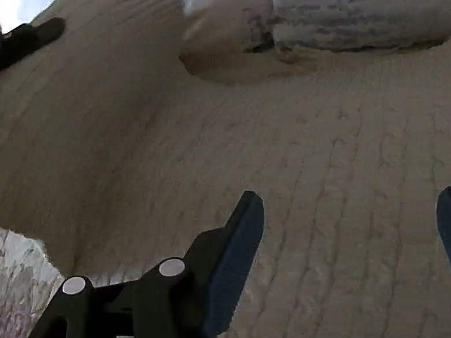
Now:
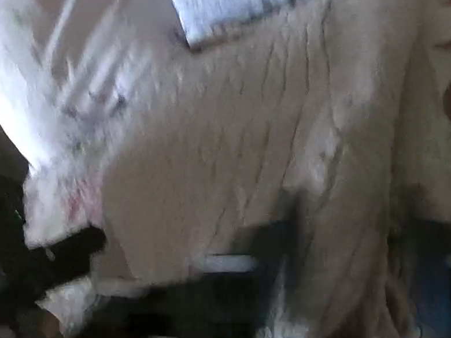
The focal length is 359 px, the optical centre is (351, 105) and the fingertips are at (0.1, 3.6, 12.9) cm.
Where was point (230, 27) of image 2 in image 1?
[345, 33]
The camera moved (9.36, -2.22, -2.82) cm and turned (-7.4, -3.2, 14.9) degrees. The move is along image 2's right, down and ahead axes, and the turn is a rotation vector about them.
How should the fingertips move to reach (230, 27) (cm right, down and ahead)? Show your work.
Same point in image 1: (345, 33)
Lens distortion: small
Corrected for the turn = (345, 33) rotated by (7.4, 3.2, -14.9) degrees = (340, -15)
Shift in x = 340 − 230 = 110 px
Pixels from centre = 340 − 351 = -11 px
Depth = (focal length × move right − pixels from centre × move ahead) ÷ shift = (359 × 9.36 − (-11) × (-2.82)) ÷ 110 = (3360.24 − 31.02) ÷ 110 = 3329.22 ÷ 110 = 30.3 cm
Right of the camera ≈ -10.8 cm
Down from the camera ≈ -7.0 cm
Offset = (right, down, depth) − fingertips = (-10.8, -7.0, 30.3) − (0.1, 3.6, 12.9) = (-10.9, -10.6, 17.4) cm
Between the fingers? no
